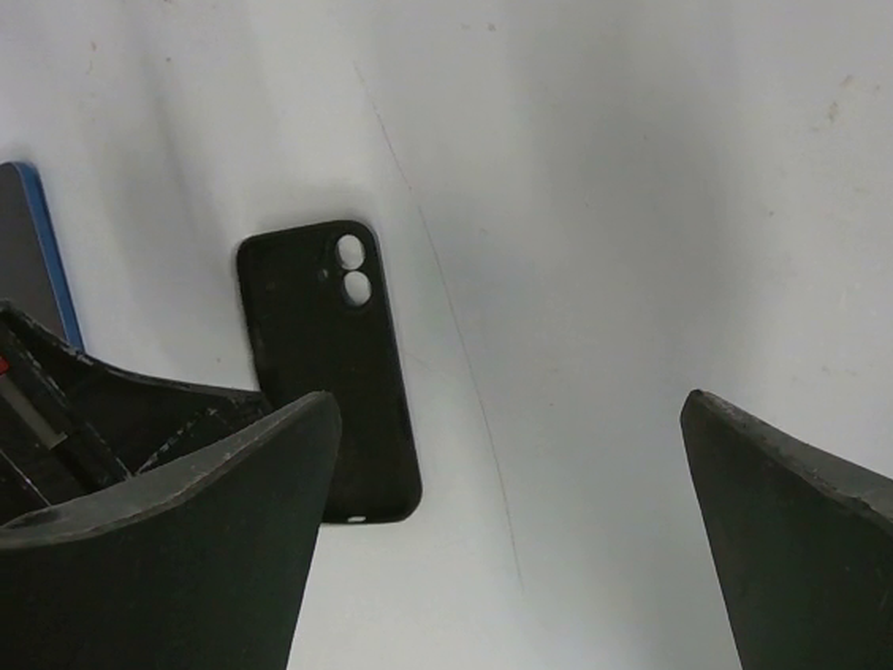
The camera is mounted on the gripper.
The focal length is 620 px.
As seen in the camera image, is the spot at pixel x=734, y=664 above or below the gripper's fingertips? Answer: In the camera image, the spot at pixel x=734, y=664 is below the gripper's fingertips.
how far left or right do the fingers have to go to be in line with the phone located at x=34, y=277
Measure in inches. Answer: 12.0in to the left, more or less.
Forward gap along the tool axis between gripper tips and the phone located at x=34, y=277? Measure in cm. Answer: Looks like 19.5cm.
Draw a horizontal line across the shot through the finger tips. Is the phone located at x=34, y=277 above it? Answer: Yes.
